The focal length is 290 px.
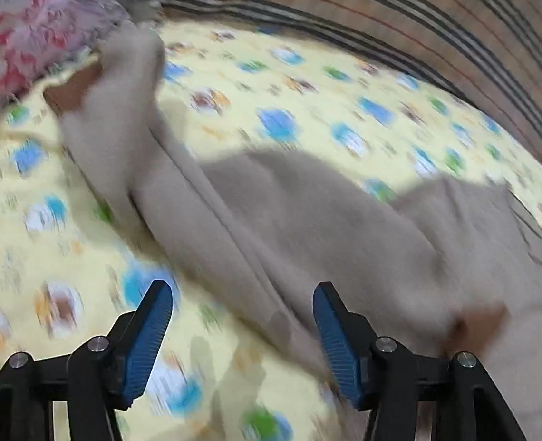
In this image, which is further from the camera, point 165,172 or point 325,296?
point 165,172

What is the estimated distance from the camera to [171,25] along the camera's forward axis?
28.2 centimetres

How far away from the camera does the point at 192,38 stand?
0.272 metres

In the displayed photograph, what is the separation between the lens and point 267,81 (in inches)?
9.86

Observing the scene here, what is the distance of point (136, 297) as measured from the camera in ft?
0.486

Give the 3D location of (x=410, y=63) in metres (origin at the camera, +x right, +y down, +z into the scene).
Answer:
(0.181, -0.194, 0.302)

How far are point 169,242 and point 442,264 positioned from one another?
0.178 m

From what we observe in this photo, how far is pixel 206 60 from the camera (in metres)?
0.254

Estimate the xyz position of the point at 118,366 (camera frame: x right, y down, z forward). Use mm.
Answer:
(-40, 41, 65)

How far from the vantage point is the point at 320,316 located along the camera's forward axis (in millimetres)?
108

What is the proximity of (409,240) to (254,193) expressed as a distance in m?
0.102

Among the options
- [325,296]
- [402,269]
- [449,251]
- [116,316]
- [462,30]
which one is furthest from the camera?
[462,30]

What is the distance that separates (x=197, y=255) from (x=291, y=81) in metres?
0.194

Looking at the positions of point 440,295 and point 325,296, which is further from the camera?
point 440,295

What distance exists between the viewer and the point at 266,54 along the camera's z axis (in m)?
0.274

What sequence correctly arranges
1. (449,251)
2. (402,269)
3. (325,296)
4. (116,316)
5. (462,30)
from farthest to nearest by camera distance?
(462,30) > (449,251) > (402,269) > (116,316) > (325,296)

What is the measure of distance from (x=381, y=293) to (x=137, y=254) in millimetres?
142

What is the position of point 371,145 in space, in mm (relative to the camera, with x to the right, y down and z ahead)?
(88, -64, 239)

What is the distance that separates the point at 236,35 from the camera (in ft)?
0.928

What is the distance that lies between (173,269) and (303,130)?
0.147 m

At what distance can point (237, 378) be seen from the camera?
14.0cm

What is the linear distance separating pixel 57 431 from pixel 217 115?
244 mm

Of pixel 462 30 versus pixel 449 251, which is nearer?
pixel 449 251
